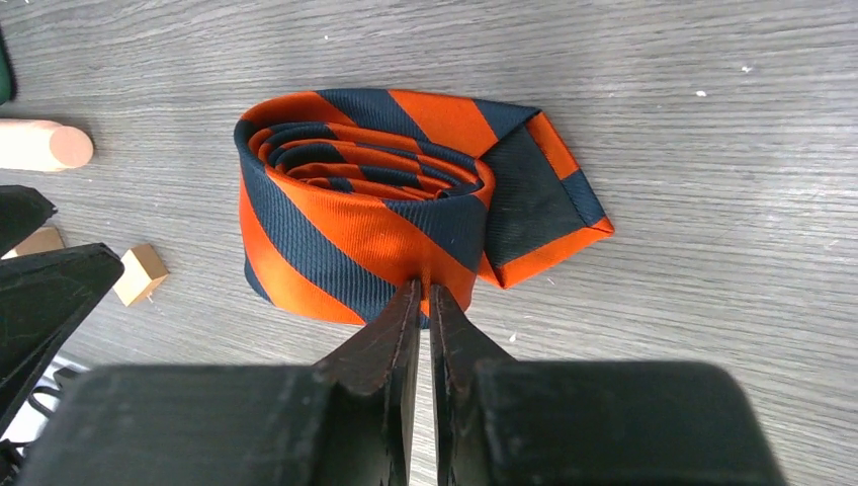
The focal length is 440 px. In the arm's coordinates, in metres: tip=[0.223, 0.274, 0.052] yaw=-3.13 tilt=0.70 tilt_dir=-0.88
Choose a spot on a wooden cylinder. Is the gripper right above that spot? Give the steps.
Wooden cylinder: pixel (43, 146)
Going straight down, the gripper lands at: (422, 293)
Offset right in the picture ~ -0.257 m
Offset up in the picture ~ 0.033 m
Picture right, in the arm's axes = (cos(yaw), sin(yaw)) = (cos(-3.13), sin(-3.13)) = (-1.000, -0.012)
Picture up, in the arm's axes = (-sin(yaw), cos(yaw)) = (0.012, -1.000)
Move = offset right * picture right + offset up * picture up = -0.257 * (-1.000, -0.012) + 0.033 * (0.012, -1.000) = (0.257, -0.030) m
Goal = tip + move = (0.223, 0.274) + (0.257, -0.030) = (0.480, 0.244) m
Length of the move = sqrt(0.257**2 + (-0.030)**2) = 0.259 m
Lined up (within 0.02 m)? 0.259 >= 0.02, so no
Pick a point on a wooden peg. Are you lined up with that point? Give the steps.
Wooden peg: pixel (144, 275)
Going straight down, the gripper lands at: (422, 293)
Offset right in the picture ~ -0.219 m
Offset up in the picture ~ -0.049 m, after correcting for the viewing angle (in raw pixels, the point is above the landing spot)
Picture right, in the arm's axes = (cos(yaw), sin(yaw)) = (cos(-3.13), sin(-3.13)) = (-1.000, -0.012)
Picture up, in the arm's axes = (-sin(yaw), cos(yaw)) = (0.012, -1.000)
Move = offset right * picture right + offset up * picture up = -0.219 * (-1.000, -0.012) + (-0.049) * (0.012, -1.000) = (0.218, 0.052) m
Goal = tip + move = (0.223, 0.274) + (0.218, 0.052) = (0.441, 0.326) m
Length of the move = sqrt(0.218**2 + 0.052**2) = 0.224 m
Lined up (within 0.02 m)? 0.224 >= 0.02, so no
